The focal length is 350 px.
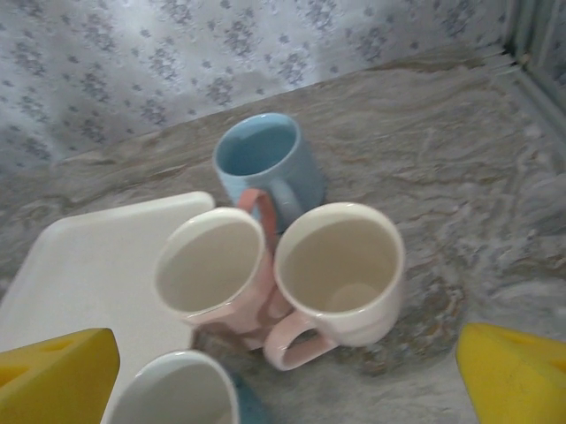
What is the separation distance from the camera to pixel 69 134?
0.579 m

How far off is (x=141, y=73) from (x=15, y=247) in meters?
0.314

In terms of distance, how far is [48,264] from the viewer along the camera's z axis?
44.7cm

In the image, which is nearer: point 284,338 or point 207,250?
point 284,338

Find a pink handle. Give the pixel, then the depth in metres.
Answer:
(302, 352), 0.229 metres

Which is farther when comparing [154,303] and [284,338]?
[154,303]

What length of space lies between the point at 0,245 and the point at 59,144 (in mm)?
189

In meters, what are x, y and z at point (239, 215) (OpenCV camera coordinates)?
(-0.032, 0.002, 0.250)

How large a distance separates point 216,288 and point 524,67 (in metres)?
0.481

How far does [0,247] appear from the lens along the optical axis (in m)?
0.508

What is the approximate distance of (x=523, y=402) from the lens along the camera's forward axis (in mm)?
70

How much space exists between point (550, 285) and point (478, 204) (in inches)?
3.55

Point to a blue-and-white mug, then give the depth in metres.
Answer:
[177,393], 0.225 metres

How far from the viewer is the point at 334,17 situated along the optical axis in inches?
17.87

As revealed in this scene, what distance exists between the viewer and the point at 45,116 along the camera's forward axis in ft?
1.801

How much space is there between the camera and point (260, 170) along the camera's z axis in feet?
1.298

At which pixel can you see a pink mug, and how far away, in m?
(217, 269), 0.277 m

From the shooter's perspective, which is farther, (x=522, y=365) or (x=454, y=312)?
(x=454, y=312)

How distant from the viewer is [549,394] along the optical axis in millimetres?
63

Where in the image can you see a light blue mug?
[266, 163]

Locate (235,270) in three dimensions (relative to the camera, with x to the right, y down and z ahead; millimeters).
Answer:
(-39, 47, 278)
